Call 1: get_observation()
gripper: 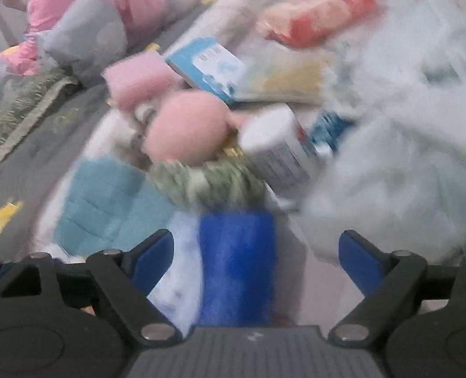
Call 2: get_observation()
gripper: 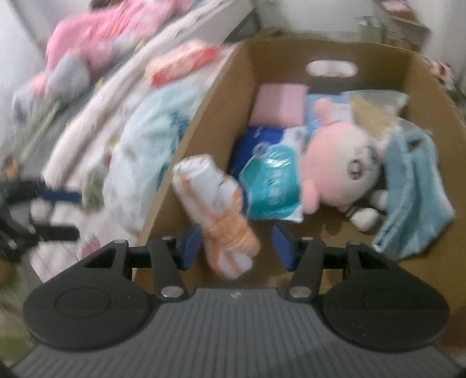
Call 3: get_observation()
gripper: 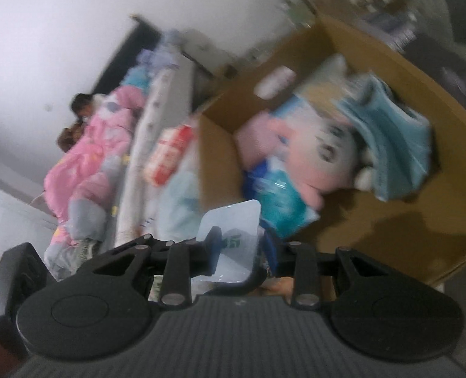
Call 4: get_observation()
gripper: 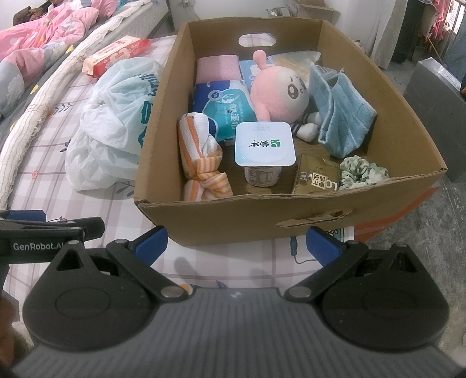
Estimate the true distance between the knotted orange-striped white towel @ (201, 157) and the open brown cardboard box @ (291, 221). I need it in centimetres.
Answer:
12.1
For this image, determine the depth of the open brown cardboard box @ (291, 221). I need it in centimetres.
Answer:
19.1
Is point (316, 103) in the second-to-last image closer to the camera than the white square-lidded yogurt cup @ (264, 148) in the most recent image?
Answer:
No.
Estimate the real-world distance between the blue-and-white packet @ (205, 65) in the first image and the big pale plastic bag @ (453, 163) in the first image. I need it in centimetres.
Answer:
33.3
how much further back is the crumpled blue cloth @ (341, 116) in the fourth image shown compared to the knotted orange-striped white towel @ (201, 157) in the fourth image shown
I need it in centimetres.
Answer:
3.8
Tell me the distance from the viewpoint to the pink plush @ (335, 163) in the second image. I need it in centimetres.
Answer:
20.6
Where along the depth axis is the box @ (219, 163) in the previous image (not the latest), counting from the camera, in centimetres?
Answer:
36.7
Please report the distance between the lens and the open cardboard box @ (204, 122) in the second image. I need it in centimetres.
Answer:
22.0
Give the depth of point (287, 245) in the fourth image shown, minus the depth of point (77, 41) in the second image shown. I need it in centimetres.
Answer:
-48.0
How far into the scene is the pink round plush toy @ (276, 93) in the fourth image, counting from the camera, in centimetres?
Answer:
27.5
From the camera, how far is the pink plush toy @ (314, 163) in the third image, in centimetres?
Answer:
25.2
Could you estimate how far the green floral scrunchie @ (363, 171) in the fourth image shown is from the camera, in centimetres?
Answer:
25.4
